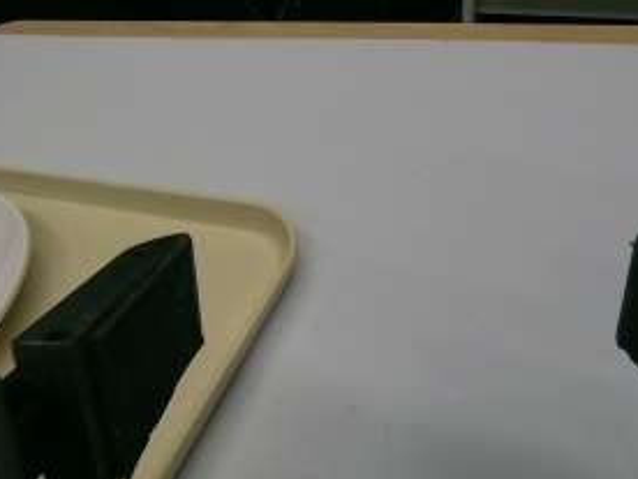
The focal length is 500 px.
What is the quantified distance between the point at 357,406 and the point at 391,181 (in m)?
0.13

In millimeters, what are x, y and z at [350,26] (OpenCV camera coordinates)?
(32, -215, 505)

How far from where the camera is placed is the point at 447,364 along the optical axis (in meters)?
0.18

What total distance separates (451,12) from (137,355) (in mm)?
1747

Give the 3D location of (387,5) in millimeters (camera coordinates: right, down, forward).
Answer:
(215, -731, 1554)

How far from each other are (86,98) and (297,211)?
0.23 meters

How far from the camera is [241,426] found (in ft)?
0.58

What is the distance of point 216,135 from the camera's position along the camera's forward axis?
0.33 metres

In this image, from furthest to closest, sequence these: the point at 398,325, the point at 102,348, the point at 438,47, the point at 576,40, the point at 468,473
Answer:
1. the point at 576,40
2. the point at 438,47
3. the point at 398,325
4. the point at 468,473
5. the point at 102,348

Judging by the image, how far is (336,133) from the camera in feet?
1.01

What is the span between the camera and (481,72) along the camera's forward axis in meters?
0.34

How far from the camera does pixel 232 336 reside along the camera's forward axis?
0.662ft

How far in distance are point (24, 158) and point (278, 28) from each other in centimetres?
28.7

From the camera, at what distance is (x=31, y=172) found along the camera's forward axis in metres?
0.30

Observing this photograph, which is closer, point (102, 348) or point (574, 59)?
point (102, 348)

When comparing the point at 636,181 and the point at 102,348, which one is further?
the point at 636,181

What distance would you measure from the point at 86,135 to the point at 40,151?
0.03m

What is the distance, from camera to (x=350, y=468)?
16.0 centimetres

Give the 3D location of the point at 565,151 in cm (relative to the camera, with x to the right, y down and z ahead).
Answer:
(13.4, -4.8, 26.2)

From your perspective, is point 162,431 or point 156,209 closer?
point 162,431

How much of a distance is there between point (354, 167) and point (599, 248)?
5.17 inches

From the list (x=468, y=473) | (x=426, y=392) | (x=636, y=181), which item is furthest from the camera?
(x=636, y=181)

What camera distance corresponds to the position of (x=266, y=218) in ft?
0.78
